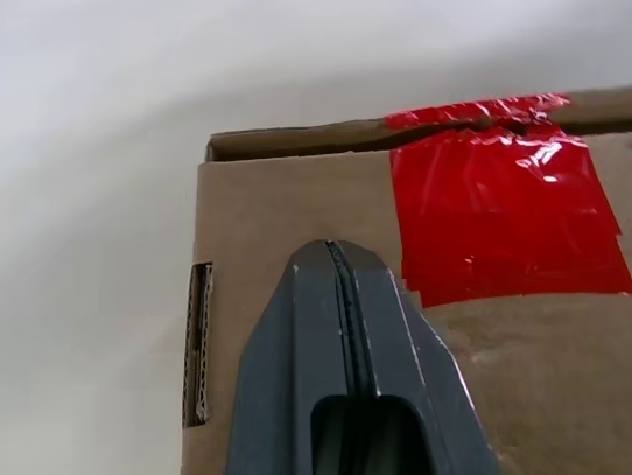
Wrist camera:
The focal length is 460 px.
<question>At what distance from the camera does pixel (554,162) appear (centimeters)? Round it. Tell me briefly.</question>
<answer>That's 11 centimeters.</answer>
<question>Let me know whether pixel (446,253) is farther from the camera than 4.8 centimeters. Answer yes or no.</question>
<answer>yes</answer>
<question>Need depth of pixel (380,218) from the camera. Use centimeters. Round it. Tell me briefly.</question>
<answer>Close to 10 centimeters.</answer>
<question>In this picture, how far from the camera is pixel (453,249) (centimeters)? Round it. Tell me briefly.</question>
<answer>Approximately 10 centimeters.</answer>
<question>i need the depth for pixel (536,251)
Use centimeters. Round it. Tell me briefly.</question>
<answer>Looks like 10 centimeters.</answer>
<question>Depth estimate for pixel (195,356), please. Use centimeters. Round it. Tell me briefly.</question>
<answer>10 centimeters.</answer>
<question>Distance of pixel (377,124) relative to pixel (446,253) (centimeters)? Round it. Tell me briefly.</question>
<answer>About 4 centimeters.</answer>
<question>Tell me the distance from the viewpoint to pixel (377,124). Use centimeters. Round it. Tell me briefly.</question>
<answer>11 centimeters.</answer>
